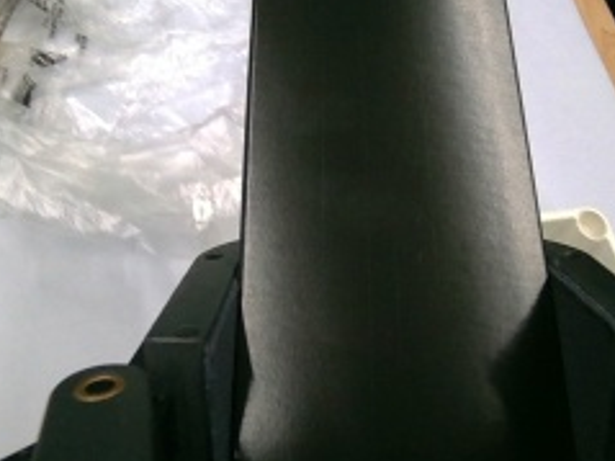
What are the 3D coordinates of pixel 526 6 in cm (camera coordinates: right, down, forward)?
(18.5, -18.9, 46.4)

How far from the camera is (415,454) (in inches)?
2.99

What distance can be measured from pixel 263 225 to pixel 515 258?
0.040m

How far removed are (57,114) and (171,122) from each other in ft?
0.212

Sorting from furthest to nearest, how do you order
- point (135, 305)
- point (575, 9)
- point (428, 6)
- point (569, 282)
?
point (575, 9), point (135, 305), point (428, 6), point (569, 282)

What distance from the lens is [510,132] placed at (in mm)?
93

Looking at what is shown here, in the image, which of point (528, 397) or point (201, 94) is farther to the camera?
point (201, 94)

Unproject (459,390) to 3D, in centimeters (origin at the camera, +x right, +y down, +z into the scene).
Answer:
(2.2, 2.3, 7.9)

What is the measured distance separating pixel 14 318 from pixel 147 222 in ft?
0.300

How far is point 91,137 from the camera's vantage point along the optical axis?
33.6 cm

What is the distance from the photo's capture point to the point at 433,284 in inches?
3.32

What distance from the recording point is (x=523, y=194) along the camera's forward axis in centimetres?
8.9

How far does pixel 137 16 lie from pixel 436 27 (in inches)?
13.18

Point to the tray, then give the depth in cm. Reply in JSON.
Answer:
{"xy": [585, 227], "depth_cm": 28.2}

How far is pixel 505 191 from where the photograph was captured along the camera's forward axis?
89 millimetres

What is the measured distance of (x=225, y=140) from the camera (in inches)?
10.95

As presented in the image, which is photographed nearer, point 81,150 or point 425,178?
point 425,178

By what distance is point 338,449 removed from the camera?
3.02 inches
